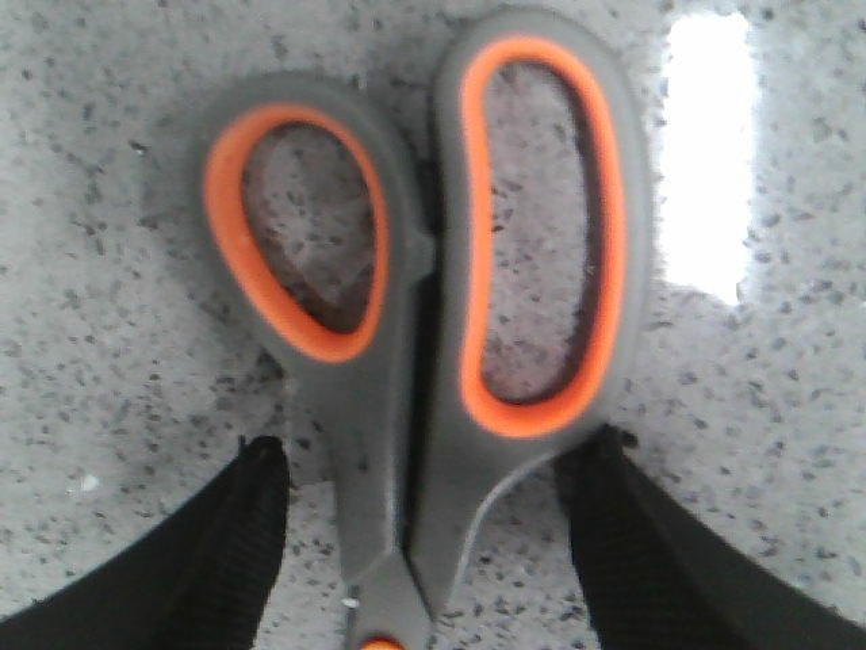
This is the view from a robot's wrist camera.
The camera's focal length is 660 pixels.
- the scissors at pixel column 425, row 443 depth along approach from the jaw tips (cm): 0.7
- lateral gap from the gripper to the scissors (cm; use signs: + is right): -0.1
